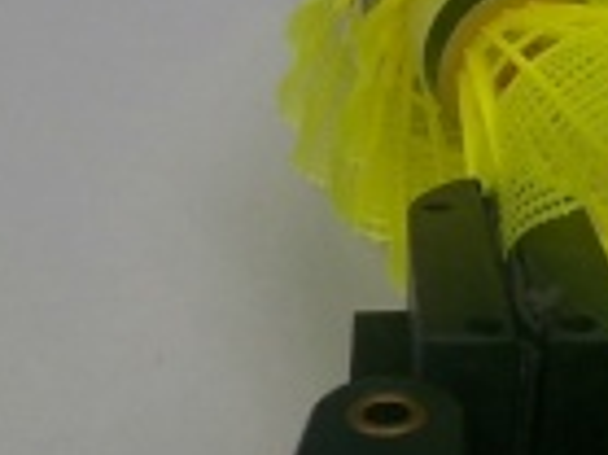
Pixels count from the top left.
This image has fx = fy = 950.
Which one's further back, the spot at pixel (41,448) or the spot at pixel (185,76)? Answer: the spot at pixel (185,76)
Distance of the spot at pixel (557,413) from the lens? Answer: 7.6cm
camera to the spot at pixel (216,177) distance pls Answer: 18.8cm
